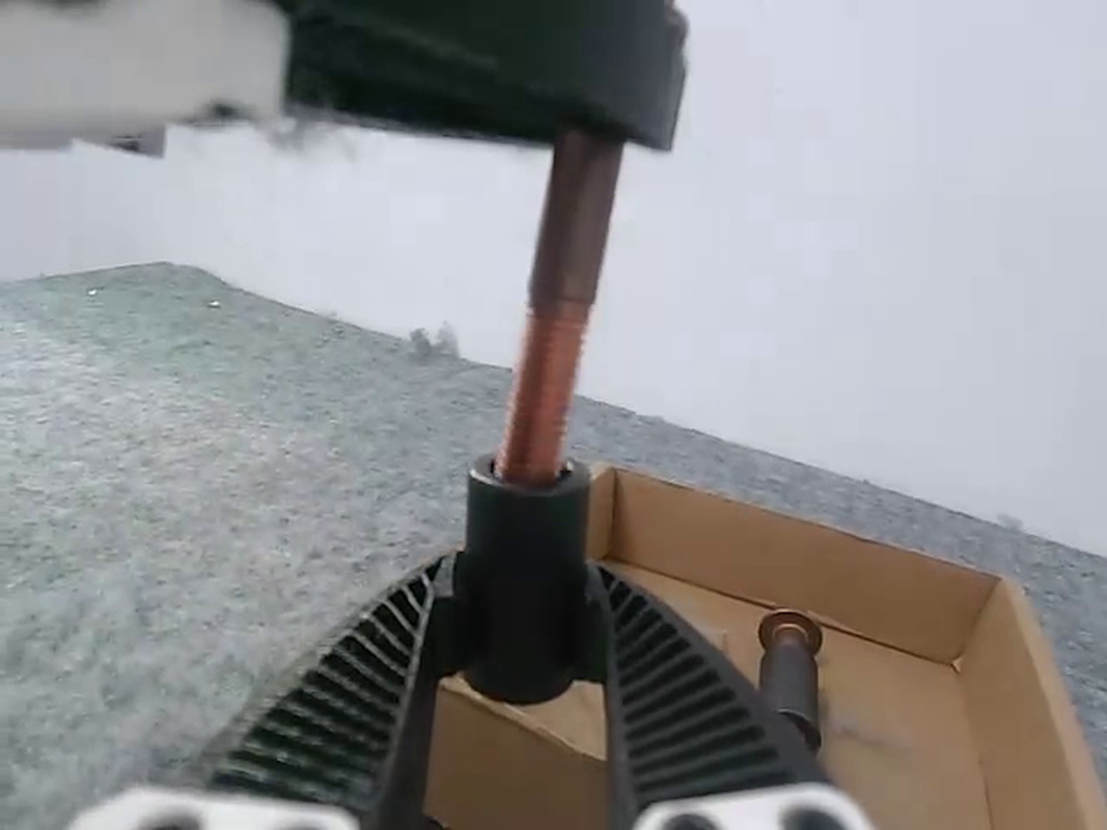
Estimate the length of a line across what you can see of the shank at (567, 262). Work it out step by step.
True size ~ 4.8 cm
Edge pixels: (525, 484), (591, 136)
Size in pixels = sqrt((591 - 525)**2 + (484 - 136)**2) = 354 px
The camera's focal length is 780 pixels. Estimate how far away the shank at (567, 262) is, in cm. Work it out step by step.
Distance = focal length * true size / size in pixels = 780 * 4.8 / 354 = 10.6 cm
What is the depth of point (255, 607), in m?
0.262
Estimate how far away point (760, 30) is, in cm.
36.8
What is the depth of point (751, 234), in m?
0.398
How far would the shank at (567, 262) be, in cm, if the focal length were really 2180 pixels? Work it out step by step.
Distance = focal length * true size / size in pixels = 2180 * 4.8 / 354 = 29.6 cm
